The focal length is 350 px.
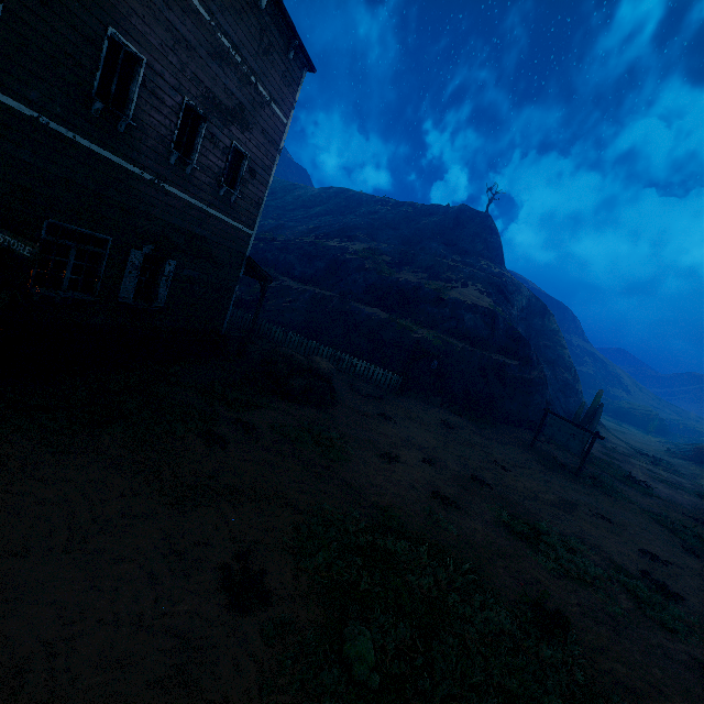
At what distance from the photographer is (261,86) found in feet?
35.3

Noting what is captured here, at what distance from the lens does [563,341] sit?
4222 cm

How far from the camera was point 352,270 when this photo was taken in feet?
99.6

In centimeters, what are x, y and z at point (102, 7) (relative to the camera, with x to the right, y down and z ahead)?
(-460, -637, 650)

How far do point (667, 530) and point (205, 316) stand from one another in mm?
18580

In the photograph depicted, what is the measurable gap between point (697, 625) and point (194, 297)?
15.0m

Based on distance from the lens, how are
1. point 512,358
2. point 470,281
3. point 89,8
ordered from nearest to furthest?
1. point 89,8
2. point 512,358
3. point 470,281

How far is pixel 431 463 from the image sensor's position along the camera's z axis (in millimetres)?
10953

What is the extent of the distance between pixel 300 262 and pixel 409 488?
27487 mm

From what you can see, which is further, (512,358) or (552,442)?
(512,358)

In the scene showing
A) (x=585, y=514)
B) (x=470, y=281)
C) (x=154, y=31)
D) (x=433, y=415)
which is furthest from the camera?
(x=470, y=281)

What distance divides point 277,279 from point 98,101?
22326 millimetres

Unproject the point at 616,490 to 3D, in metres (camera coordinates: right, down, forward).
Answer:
(12.06, 6.29, 16.05)

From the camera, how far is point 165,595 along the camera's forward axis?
4.10 meters

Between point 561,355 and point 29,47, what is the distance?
1836 inches

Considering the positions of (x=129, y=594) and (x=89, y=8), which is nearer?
(x=129, y=594)

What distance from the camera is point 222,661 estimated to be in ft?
12.0

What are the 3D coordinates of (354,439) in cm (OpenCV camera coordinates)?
(8, 265, 1067)

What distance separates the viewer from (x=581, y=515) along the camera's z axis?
11414 mm

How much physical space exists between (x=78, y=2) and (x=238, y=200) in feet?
18.8

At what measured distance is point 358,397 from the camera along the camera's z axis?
15.6m

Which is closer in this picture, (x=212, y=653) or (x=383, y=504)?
(x=212, y=653)

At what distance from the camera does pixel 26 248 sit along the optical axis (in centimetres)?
536
